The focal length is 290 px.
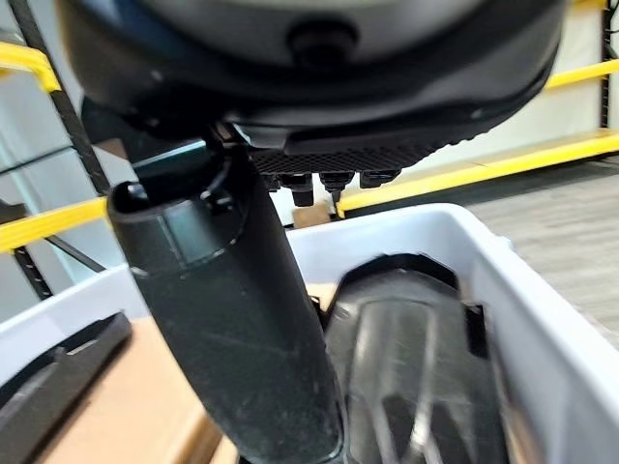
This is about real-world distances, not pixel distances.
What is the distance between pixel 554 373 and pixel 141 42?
19.2 cm

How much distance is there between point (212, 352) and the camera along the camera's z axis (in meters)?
0.067

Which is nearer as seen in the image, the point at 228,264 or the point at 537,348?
the point at 228,264

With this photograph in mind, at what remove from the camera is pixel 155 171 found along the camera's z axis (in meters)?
0.060

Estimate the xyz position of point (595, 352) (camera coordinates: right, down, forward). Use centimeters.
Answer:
(11.9, 4.7, 11.9)

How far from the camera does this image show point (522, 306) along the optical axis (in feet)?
0.533

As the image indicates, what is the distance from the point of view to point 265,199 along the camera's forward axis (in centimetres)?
7.0

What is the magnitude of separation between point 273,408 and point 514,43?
0.089 metres

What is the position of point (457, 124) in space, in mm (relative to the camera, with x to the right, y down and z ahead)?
(29, -23, 57)

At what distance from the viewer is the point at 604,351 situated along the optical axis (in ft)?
0.386

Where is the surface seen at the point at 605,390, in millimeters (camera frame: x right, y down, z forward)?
(110, 56, 104)

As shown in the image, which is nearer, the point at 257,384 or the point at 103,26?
the point at 103,26

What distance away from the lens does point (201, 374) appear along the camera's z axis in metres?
0.070

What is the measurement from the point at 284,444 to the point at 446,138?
8.6 cm

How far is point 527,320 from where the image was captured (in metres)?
0.159

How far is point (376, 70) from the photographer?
0.048 meters

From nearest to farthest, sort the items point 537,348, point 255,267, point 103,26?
1. point 103,26
2. point 255,267
3. point 537,348

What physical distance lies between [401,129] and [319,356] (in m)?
0.060

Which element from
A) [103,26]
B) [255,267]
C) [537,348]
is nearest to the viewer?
[103,26]

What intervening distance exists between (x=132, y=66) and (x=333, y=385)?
0.088 meters

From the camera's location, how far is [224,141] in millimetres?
63

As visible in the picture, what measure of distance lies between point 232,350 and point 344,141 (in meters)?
0.053
